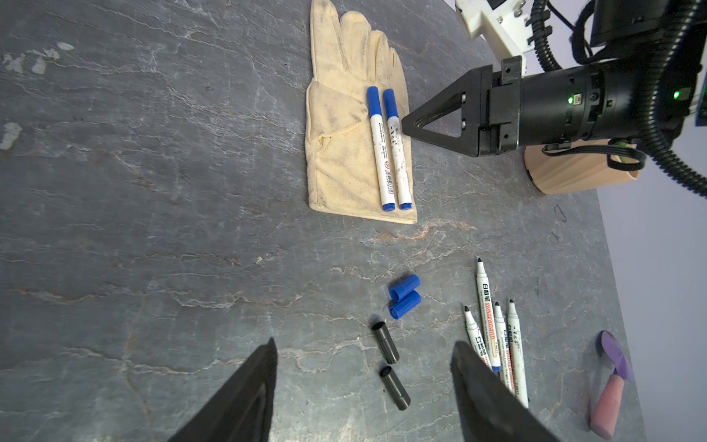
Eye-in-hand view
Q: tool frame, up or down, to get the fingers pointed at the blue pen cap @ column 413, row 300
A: down
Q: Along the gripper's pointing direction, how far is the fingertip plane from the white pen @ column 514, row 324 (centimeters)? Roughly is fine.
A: approx. 17 cm
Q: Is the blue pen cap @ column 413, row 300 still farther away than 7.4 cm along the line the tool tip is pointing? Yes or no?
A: yes
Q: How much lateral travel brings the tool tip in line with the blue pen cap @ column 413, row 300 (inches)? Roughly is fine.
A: 2 in to the right
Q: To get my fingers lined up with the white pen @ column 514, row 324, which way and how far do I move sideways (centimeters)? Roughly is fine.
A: 21 cm to the right
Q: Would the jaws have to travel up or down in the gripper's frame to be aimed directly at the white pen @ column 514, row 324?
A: down
